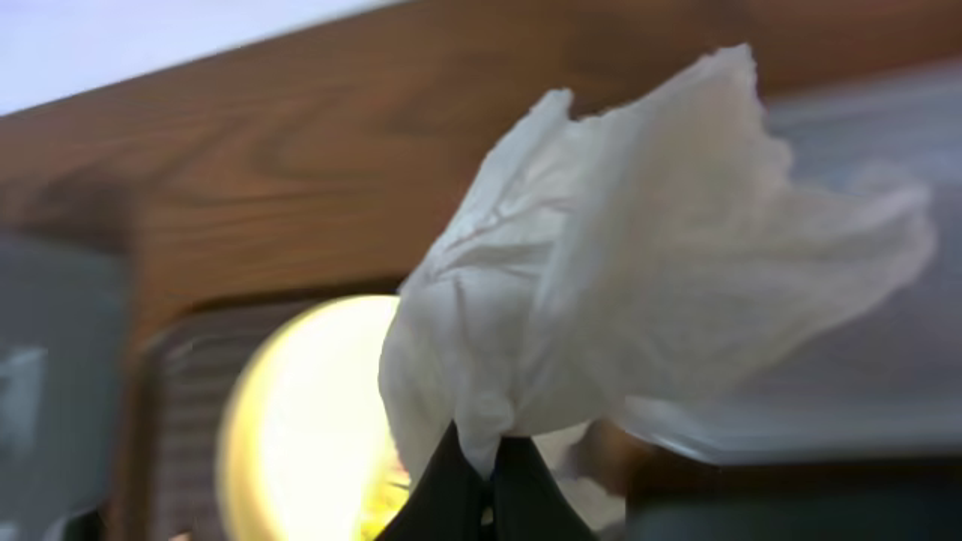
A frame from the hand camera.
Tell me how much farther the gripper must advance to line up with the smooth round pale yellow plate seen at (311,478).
~13.6 cm.
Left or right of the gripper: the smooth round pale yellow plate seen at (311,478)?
Left.
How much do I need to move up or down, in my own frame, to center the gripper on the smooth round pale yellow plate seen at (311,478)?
16.1 cm down.
